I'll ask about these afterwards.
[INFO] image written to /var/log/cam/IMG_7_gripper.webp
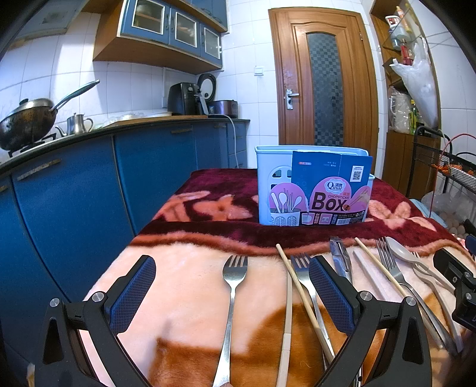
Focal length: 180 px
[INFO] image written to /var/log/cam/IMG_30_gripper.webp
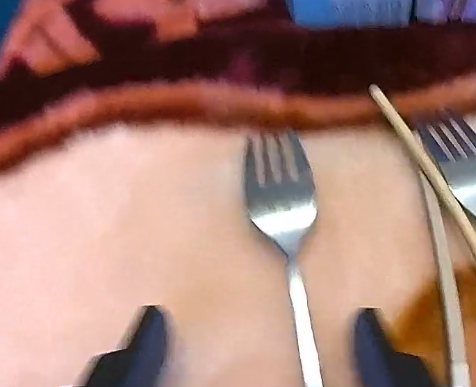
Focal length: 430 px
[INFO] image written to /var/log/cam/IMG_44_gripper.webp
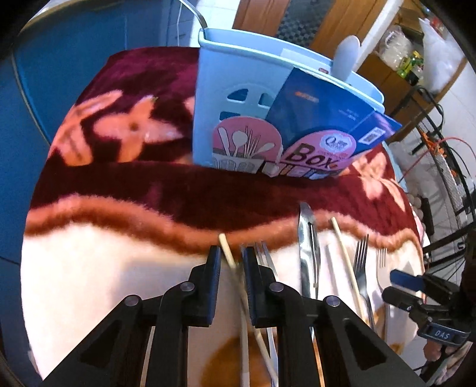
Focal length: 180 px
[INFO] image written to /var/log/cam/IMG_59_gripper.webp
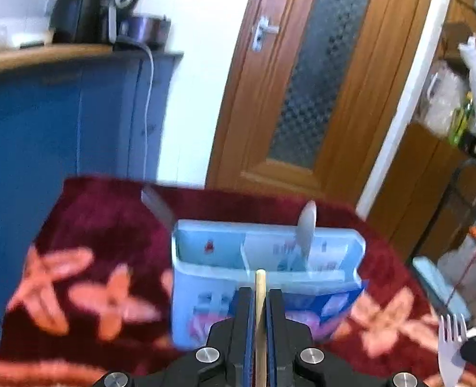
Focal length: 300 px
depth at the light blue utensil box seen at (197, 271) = 21.3 cm
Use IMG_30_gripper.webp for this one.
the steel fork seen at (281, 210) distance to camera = 13.9 cm
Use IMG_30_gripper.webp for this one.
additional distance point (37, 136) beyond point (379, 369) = 9.7 cm
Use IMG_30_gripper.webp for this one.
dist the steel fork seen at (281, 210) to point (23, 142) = 13.2 cm
